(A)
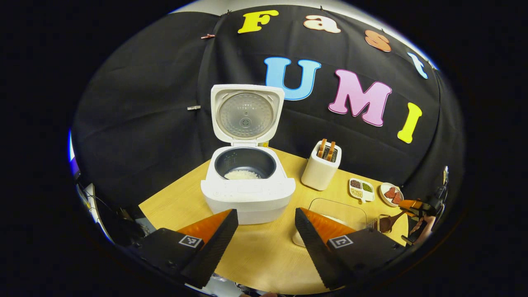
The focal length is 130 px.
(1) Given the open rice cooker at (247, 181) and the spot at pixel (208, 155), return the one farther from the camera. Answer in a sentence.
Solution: I think the spot at pixel (208, 155).
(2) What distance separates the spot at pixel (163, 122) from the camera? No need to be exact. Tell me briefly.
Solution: Depth: 26 inches.
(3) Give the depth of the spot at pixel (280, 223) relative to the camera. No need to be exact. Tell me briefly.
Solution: Depth: 15 inches.
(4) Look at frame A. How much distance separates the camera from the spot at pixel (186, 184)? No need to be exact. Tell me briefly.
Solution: Close to 18 inches.
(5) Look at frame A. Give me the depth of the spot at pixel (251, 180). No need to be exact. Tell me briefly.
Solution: Estimated at 12 inches.
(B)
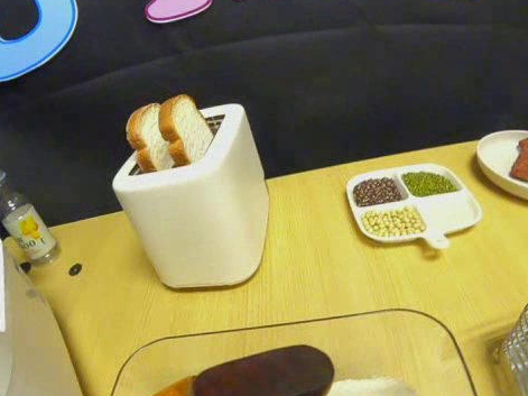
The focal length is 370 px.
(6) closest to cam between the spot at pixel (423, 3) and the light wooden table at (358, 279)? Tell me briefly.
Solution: the light wooden table at (358, 279)
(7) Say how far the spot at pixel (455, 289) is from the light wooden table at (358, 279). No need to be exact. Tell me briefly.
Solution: roughly 4 inches
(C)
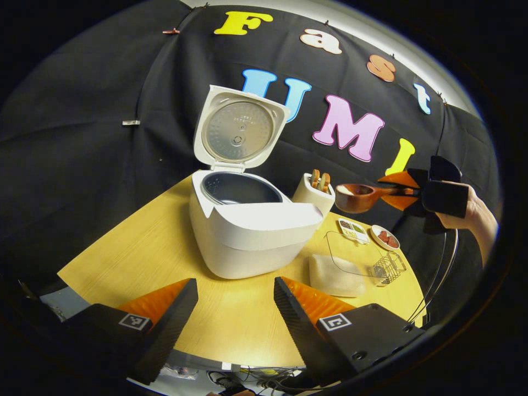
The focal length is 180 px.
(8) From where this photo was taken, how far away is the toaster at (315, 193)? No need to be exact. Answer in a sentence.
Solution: I'd say 23 inches.
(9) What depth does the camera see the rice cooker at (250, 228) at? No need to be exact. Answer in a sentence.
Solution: Its depth is about 10 inches.
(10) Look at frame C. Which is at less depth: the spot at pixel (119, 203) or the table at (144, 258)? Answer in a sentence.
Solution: The nearer one is the table at (144, 258).
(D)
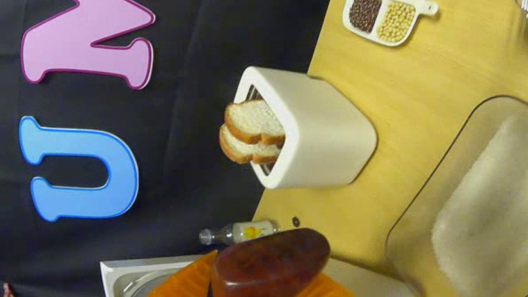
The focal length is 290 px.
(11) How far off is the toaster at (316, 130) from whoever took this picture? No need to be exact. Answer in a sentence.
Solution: I'd estimate 14 inches.
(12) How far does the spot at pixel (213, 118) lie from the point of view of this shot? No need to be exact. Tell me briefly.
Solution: Looks like 26 inches.
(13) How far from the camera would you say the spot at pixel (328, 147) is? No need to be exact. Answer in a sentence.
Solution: I'd estimate 15 inches.
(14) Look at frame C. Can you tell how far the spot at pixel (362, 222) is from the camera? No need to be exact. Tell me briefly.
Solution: Maybe 37 inches.
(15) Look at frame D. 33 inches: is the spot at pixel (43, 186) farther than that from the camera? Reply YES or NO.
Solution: NO
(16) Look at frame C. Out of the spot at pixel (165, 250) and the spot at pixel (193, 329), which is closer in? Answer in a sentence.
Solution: The nearer one is the spot at pixel (193, 329).
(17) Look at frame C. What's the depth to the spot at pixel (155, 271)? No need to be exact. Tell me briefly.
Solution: Somewhere near 11 inches.
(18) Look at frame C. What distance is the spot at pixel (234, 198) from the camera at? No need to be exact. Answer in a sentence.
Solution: I'd say 21 inches.
